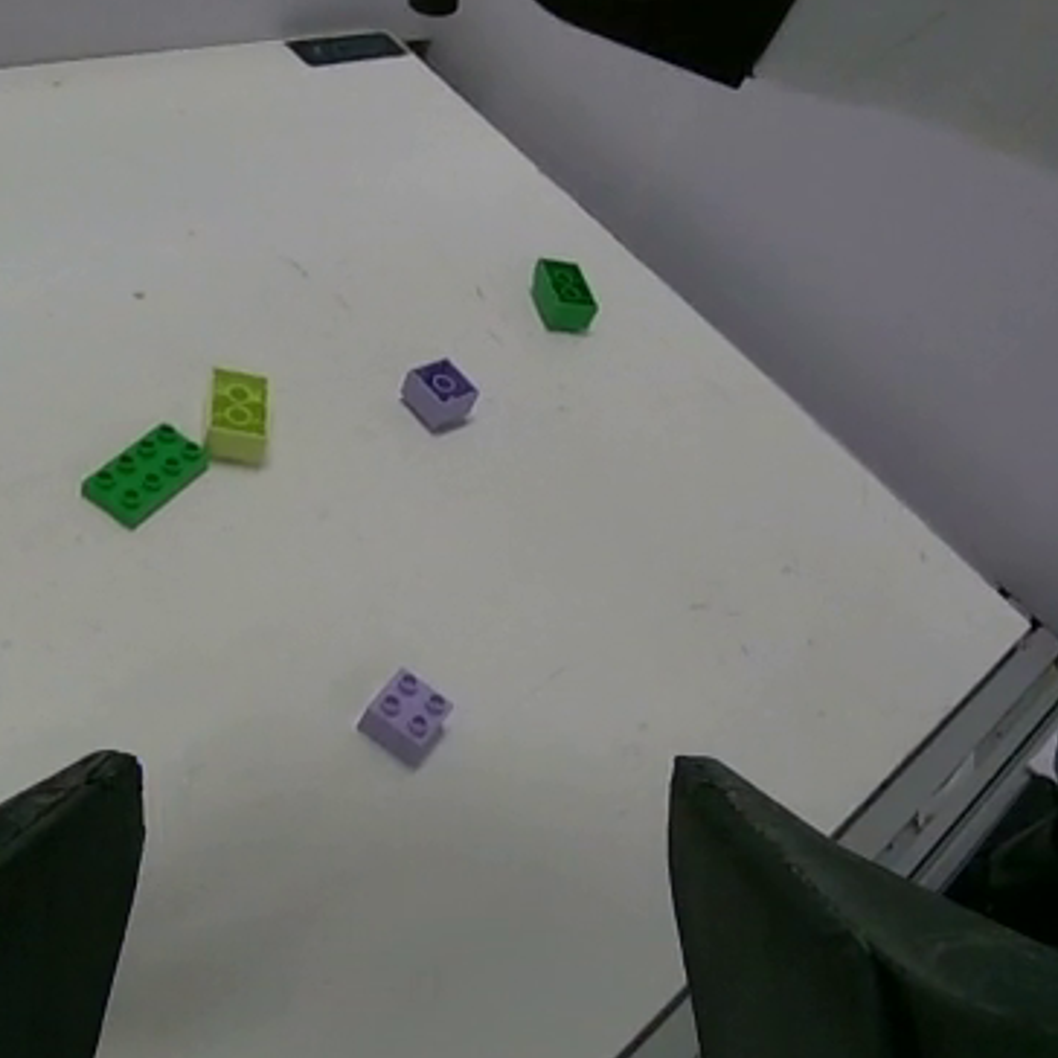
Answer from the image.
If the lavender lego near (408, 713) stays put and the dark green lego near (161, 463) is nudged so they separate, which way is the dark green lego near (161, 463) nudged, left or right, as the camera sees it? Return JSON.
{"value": "left"}
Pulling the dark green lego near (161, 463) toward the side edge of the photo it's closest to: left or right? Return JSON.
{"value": "left"}
